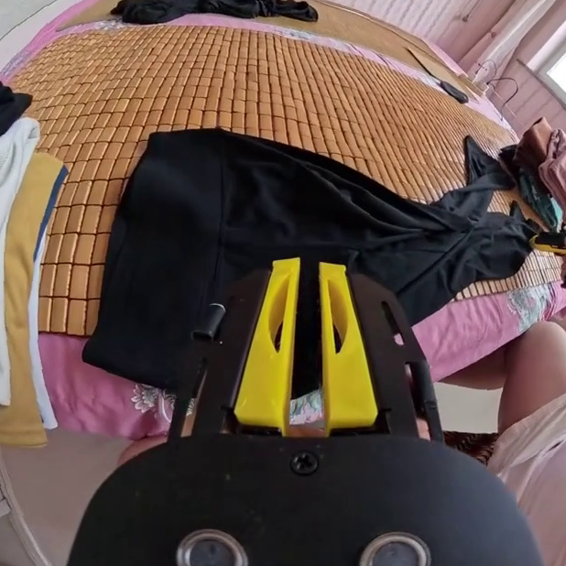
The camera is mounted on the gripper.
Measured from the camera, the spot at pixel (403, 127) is 54.4 cm away.
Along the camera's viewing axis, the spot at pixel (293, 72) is 51.5 cm out.
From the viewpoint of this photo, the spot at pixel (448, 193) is 46.1 cm away.
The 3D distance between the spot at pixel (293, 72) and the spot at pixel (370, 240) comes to 50.7 cm.
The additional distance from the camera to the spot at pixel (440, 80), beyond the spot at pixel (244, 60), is 35.5 cm.
